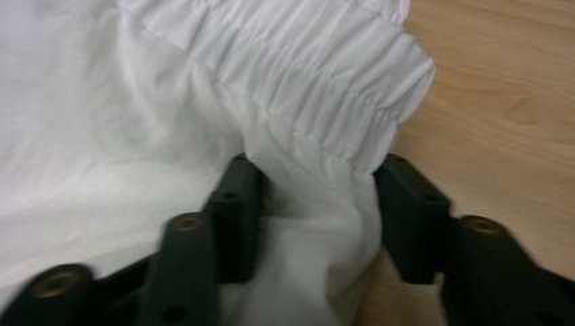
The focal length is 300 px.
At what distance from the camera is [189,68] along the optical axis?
11.9cm

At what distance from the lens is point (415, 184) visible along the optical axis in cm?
7.6

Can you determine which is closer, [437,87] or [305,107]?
[305,107]

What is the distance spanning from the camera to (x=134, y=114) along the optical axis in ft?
0.370

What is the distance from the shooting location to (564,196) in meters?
0.109

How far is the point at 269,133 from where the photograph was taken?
0.310ft

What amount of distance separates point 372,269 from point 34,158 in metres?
0.122

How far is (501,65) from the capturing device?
134 mm

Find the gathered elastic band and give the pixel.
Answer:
(319, 61)

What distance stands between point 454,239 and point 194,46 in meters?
0.112

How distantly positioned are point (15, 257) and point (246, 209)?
3.03 inches

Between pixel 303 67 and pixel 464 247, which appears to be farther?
pixel 303 67

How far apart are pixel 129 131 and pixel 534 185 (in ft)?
0.506

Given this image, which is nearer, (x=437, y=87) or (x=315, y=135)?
(x=315, y=135)

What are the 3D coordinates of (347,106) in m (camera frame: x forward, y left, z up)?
(0.087, -0.018, 0.016)

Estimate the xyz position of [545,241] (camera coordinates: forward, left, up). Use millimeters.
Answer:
(103, -91, -28)

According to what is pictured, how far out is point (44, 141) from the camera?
110 millimetres

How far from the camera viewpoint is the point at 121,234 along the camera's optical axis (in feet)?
0.300
